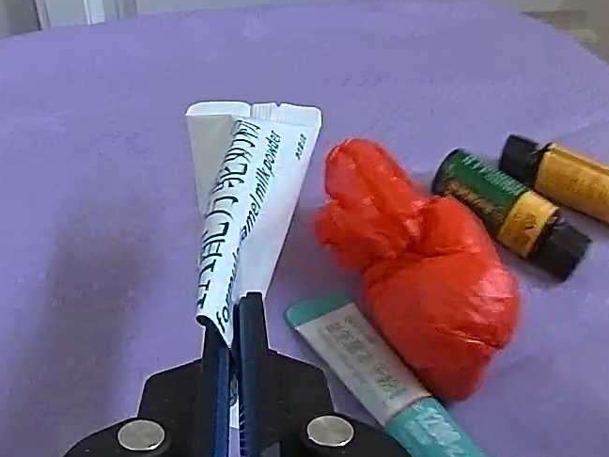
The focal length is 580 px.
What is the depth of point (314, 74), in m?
0.32
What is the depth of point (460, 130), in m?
0.27
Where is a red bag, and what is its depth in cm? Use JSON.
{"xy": [441, 293], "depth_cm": 16.0}
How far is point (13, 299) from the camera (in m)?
0.20
